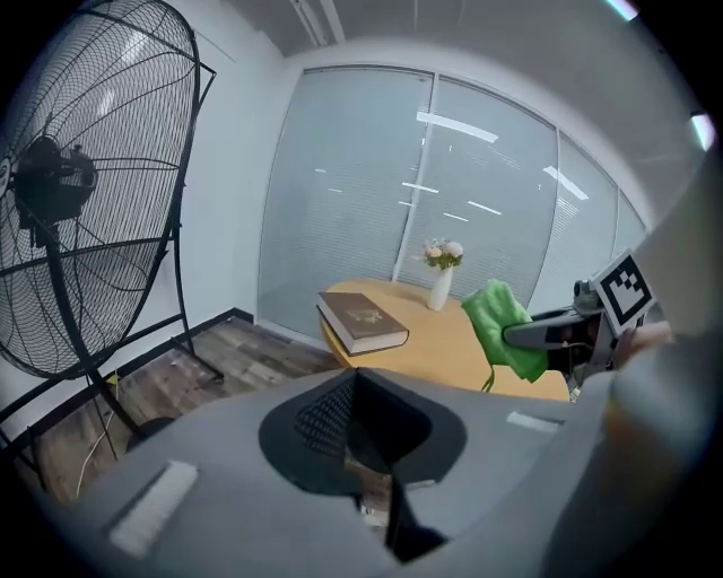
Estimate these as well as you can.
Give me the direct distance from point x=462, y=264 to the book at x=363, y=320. 979 millimeters
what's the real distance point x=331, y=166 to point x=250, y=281 1161 millimeters
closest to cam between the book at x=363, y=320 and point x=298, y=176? the book at x=363, y=320
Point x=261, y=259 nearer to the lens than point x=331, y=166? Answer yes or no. no
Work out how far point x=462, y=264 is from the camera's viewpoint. 1050 millimeters
